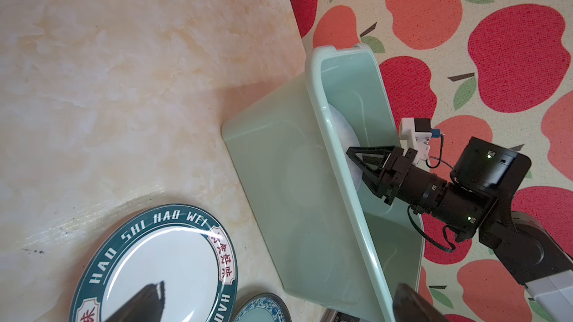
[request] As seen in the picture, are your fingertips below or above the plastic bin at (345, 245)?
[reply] below
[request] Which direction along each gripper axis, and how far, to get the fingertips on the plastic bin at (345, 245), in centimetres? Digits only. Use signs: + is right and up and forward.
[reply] (+8.2, -13.2, +15.3)
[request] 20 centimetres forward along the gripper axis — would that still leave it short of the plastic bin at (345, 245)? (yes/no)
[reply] no
